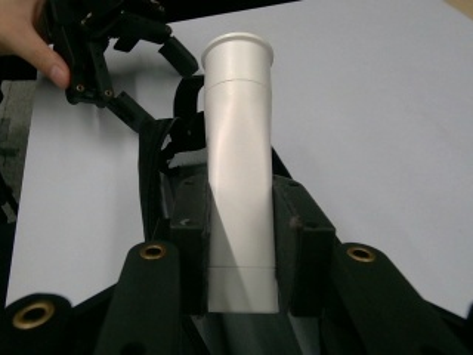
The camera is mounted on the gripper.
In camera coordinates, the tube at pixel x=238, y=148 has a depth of 9.7 centimeters.
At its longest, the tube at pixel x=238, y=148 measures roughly 9.1 centimeters.
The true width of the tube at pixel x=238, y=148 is 1.9 centimeters.
